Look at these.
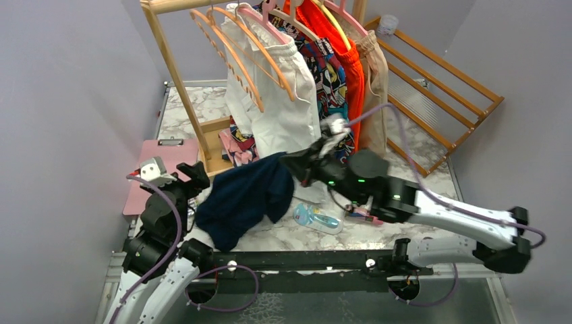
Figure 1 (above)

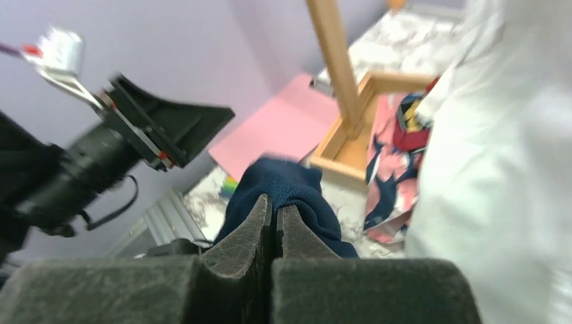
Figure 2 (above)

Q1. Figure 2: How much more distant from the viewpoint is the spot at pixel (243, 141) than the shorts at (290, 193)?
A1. around 588 mm

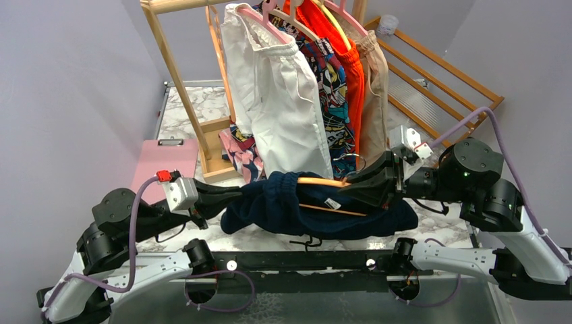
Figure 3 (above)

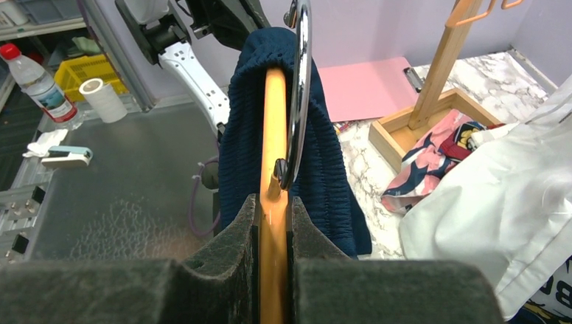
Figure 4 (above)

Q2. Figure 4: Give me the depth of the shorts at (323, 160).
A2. around 193 mm

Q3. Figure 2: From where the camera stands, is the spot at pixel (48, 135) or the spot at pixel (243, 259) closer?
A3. the spot at pixel (243, 259)

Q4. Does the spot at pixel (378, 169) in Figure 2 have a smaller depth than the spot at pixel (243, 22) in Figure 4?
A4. no

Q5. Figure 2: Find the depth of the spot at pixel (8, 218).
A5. around 284 mm

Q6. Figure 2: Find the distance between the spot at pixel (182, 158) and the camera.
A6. around 306 mm

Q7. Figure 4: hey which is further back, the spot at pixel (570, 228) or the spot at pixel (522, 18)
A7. the spot at pixel (522, 18)

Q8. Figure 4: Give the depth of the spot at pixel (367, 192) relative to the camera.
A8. around 645 mm

